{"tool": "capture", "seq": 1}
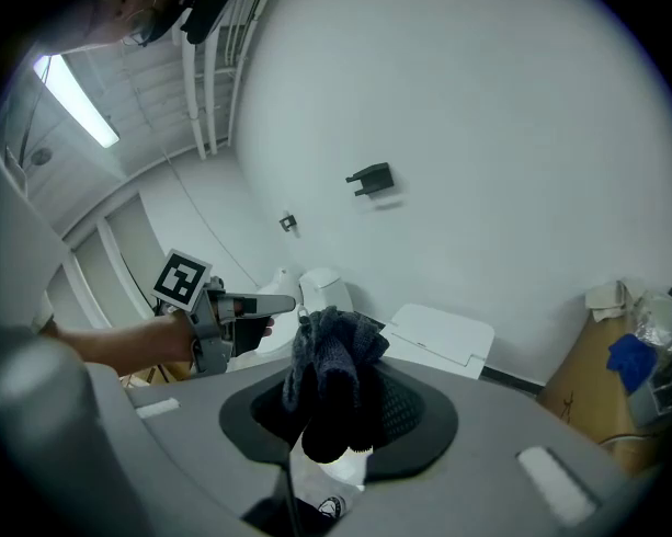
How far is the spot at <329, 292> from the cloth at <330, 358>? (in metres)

0.964 metres

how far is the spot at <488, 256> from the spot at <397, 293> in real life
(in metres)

0.551 metres

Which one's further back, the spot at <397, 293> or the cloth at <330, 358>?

the spot at <397, 293>

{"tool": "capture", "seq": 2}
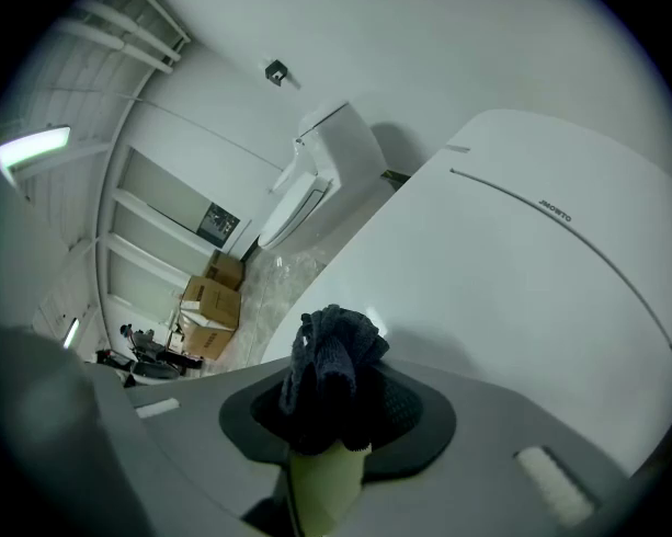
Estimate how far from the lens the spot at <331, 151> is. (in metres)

0.526 metres

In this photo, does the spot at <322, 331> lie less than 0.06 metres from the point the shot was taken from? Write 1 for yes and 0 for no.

0

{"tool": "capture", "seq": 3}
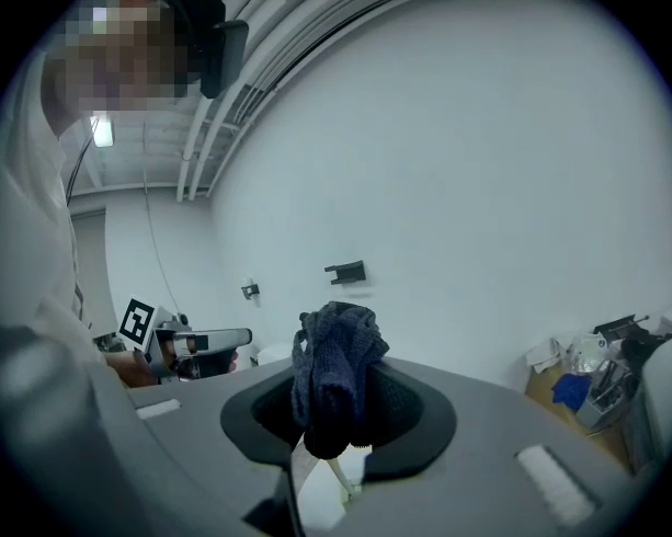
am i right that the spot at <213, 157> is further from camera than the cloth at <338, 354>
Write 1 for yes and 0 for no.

1

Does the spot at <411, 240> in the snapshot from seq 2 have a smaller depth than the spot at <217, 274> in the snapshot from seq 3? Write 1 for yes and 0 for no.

1

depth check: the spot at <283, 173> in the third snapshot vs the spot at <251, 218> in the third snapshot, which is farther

the spot at <251, 218> in the third snapshot

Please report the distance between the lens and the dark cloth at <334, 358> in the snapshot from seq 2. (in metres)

0.071 metres

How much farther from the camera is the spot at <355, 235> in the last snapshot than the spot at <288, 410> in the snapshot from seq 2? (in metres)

0.736 metres

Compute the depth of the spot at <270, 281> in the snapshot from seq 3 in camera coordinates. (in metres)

1.349 metres

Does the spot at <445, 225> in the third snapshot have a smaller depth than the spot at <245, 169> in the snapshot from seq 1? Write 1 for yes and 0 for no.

1

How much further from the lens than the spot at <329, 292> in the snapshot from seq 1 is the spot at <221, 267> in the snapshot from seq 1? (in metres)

1.216 metres

